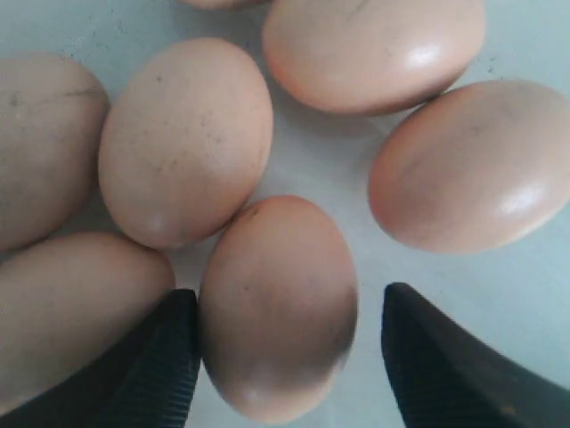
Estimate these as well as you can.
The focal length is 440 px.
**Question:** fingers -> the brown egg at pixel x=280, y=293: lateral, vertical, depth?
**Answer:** Left: 0.2 cm, then up: 1.7 cm, then back: 1.4 cm.

